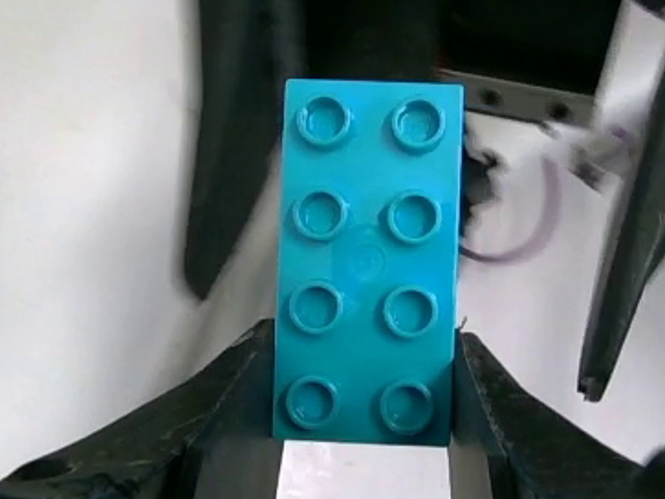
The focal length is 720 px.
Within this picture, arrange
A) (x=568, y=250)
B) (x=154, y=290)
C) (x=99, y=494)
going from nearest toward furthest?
(x=99, y=494), (x=154, y=290), (x=568, y=250)

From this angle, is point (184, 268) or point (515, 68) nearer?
point (184, 268)

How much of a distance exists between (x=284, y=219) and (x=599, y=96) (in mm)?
104

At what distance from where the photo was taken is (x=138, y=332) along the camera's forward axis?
46.7 cm

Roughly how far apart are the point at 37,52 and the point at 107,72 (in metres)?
0.047

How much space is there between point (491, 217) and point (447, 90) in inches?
23.21

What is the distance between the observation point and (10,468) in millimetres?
396

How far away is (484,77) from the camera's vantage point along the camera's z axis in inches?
7.60

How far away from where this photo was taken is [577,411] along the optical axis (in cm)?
64.9

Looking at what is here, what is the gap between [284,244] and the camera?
0.134 metres

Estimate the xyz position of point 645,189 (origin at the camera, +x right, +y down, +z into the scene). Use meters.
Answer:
(0.063, -0.012, 0.139)

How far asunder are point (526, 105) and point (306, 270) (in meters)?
0.095

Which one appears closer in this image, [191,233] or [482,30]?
[191,233]

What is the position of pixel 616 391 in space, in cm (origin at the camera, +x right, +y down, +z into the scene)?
(28.2, 14.1, 69.0)

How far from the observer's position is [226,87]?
155 millimetres

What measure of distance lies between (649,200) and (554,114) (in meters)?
0.062

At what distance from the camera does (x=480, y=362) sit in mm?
117

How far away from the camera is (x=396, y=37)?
0.183 metres

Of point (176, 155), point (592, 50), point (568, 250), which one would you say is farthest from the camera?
point (568, 250)

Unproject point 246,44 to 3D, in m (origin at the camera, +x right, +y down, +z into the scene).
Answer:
(-0.018, -0.044, 0.157)

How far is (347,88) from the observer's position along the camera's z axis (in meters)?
0.132

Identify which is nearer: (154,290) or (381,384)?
(381,384)

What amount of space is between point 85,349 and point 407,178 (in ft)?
1.183
